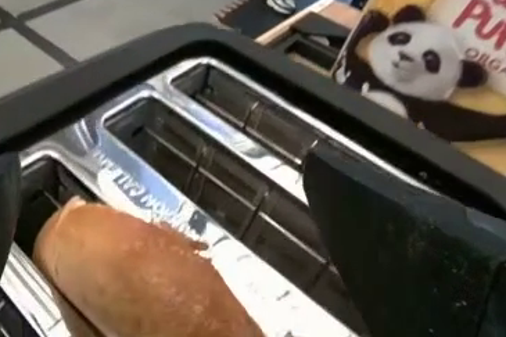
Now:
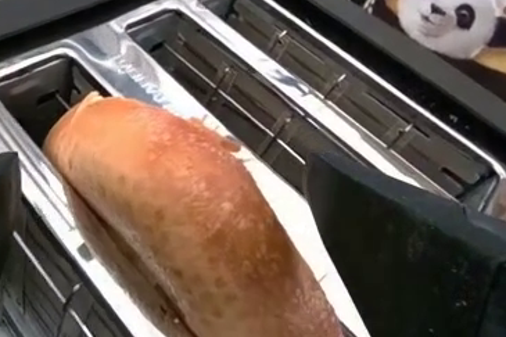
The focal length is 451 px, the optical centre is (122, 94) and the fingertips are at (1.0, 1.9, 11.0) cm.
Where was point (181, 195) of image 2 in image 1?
[155, 302]
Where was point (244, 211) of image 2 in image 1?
[215, 312]
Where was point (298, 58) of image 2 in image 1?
[273, 127]
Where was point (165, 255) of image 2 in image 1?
out of view
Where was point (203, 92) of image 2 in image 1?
[187, 168]
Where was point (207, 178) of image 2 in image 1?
[177, 282]
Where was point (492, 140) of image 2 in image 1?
[464, 193]
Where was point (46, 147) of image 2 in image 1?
[36, 251]
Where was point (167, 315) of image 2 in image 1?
out of view
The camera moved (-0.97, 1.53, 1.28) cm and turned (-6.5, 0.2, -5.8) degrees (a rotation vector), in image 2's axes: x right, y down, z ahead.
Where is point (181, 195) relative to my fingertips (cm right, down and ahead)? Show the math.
Match in image 1: (155, 302)
Lens distortion: small
With the camera's turn undone = (155, 302) rotated by (6.5, -0.2, 5.8) degrees = (134, 245)
Shift in y = 245 - 195 = 50 px
Pixels from centre = 245 - 94 = 151 px
Depth = (focal length * move down - pixels from centre * move ahead) / shift = (451 * 1.53 - 151 * 1.28) / 50 = (690.03 - 193.28) / 50 = 496.75 / 50 = 9.9 cm
Right of the camera = (x - centre x) * depth / focal length = (181 - 122) * 9.9 / 451 = 1.3 cm
Down from the camera = (y - centre y) * depth / focal length = (195 - 94) * 9.9 / 451 = 2.2 cm
From the fingertips = (right, down, depth) - fingertips = (1.3, 2.2, 9.9) - (1.0, 1.9, 11.0) = (0.3, 0.3, -1.1) cm
Between the fingers? yes
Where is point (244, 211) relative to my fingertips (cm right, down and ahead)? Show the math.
Match in image 1: (215, 312)
Lens distortion: small
With the camera's turn undone = (215, 312) rotated by (6.5, -0.2, 5.8) degrees = (190, 260)
Shift in x = 190 - 244 = -54 px
Pixels from centre = 190 - 122 = 68 px
Depth = (focal length * move right - pixels from centre * move ahead) / shift = (451 * (-0.97) - 68 * 1.28) / (-54) = (-437.47 - 87.04) / (-54) = -524.51 / (-54) = 9.7 cm
Right of the camera = (x - centre x) * depth / focal length = (244 - 122) * 9.7 / 451 = 2.6 cm
Down from the camera = (y - centre y) * depth / focal length = (211 - 94) * 9.7 / 451 = 2.5 cm
From the fingertips = (right, down, depth) - fingertips = (2.6, 2.5, 9.7) - (1.0, 1.9, 11.0) = (1.6, 0.6, -1.3) cm
Between the fingers? yes
